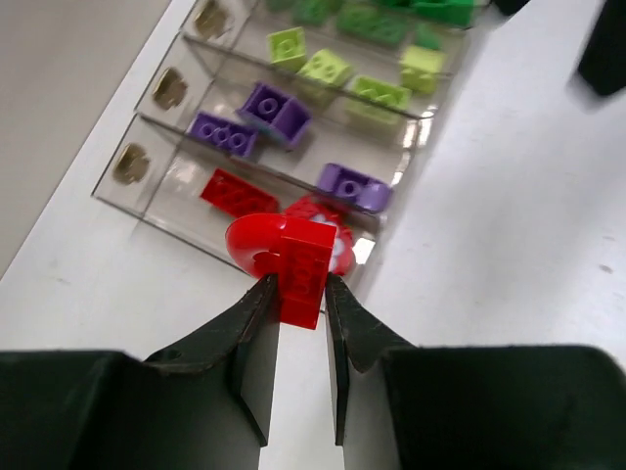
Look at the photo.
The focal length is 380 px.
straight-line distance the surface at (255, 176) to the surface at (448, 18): 22.2 cm
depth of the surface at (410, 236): 32.3 cm
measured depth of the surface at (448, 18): 33.7 cm
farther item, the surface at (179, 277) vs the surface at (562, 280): the surface at (179, 277)
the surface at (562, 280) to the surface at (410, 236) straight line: 12.1 cm
